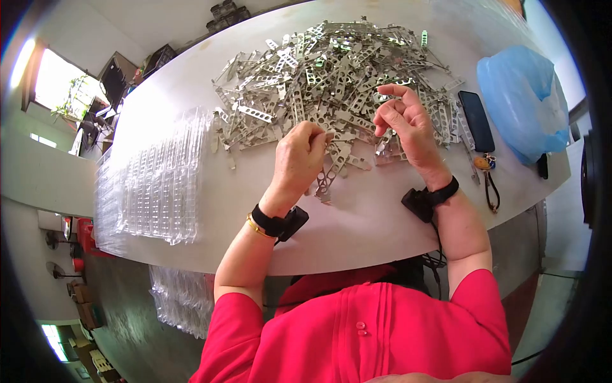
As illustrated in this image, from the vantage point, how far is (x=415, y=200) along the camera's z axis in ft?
1.008

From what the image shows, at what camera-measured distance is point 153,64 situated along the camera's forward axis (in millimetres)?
1546

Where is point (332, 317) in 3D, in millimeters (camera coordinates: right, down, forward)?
(46, 185, 213)

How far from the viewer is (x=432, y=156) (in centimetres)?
24.4

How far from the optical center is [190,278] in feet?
1.975

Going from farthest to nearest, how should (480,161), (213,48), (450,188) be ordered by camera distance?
(213,48), (480,161), (450,188)

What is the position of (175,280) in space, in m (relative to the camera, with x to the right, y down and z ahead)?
(-0.513, 0.423, 0.621)

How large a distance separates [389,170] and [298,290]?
36.3 centimetres

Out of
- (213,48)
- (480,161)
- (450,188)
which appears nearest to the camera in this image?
(450,188)

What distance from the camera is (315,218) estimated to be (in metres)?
0.371

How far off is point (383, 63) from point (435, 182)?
1.001ft

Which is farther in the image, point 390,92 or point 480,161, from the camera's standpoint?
point 480,161

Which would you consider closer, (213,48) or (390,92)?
(390,92)

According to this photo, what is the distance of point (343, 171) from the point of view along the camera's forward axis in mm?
376

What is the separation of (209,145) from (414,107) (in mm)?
464

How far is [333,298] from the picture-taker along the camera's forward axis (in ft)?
0.813

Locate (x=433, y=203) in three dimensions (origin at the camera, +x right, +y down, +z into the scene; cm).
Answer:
(23.5, 4.1, 28.0)

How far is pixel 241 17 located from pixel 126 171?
201.4cm

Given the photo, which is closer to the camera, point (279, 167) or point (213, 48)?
point (279, 167)

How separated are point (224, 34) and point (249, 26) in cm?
11.6

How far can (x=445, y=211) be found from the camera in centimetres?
26.3

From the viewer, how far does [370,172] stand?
14.57 inches

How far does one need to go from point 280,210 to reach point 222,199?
0.670 ft
